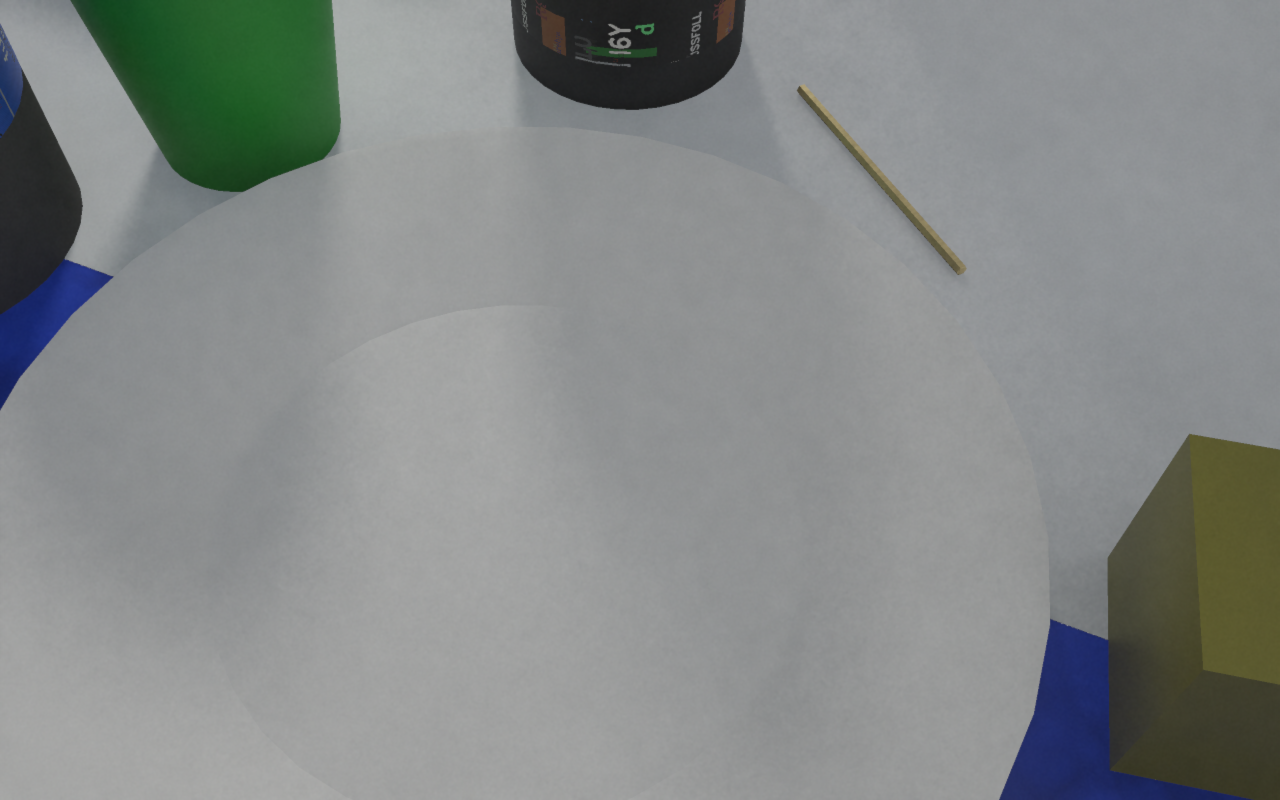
Q1. Check: the spot at pixel (851, 445) nearer than 100 mm to camera?
A: No
B: Yes
A1. A: No

Q2. Find the distance between the spot at pixel (1090, 120) and the camera.
A: 126 mm
B: 209 mm
C: 348 mm
A2. C: 348 mm

Q3. Which would the camera see as farther away: the spot at pixel (553, 255) or the spot at pixel (617, 550)?
A: the spot at pixel (553, 255)
B: the spot at pixel (617, 550)
A3. A: the spot at pixel (553, 255)

Q4. Camera-to-spot at pixel (716, 419) range?
A: 281 mm
B: 139 mm
A4. A: 281 mm

